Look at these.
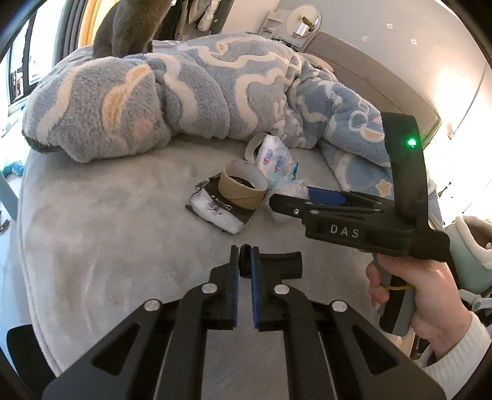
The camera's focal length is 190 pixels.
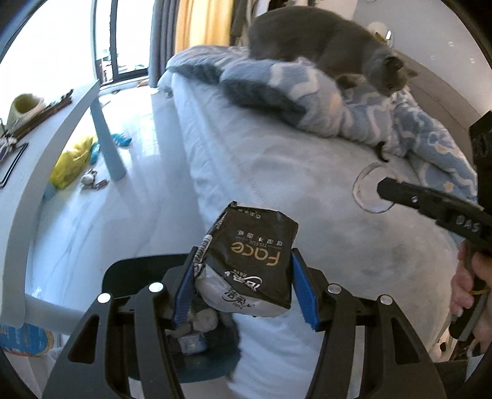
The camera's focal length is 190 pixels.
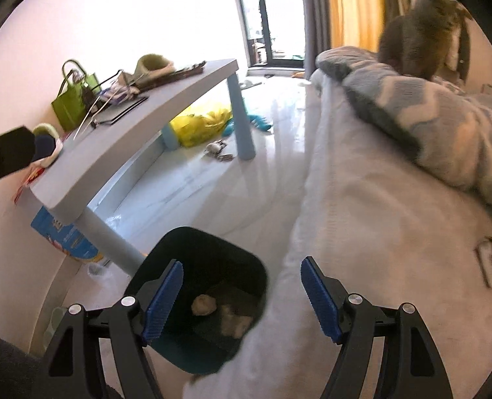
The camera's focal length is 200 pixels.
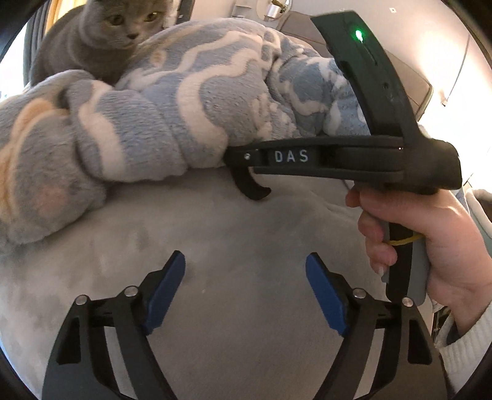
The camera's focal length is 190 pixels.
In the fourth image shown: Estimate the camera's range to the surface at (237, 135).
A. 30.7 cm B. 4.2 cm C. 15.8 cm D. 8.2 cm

C

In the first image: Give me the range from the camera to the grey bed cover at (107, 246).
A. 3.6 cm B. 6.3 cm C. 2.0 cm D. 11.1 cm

D

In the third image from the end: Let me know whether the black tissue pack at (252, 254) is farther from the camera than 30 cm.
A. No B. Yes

A

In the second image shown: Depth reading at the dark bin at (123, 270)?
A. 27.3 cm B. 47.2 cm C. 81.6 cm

A

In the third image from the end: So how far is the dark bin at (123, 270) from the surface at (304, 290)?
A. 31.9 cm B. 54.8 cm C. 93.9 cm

A

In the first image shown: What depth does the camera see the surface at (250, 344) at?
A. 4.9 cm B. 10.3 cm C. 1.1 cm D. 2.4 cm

B

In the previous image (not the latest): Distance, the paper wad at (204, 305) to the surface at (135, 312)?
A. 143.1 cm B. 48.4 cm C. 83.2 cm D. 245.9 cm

B

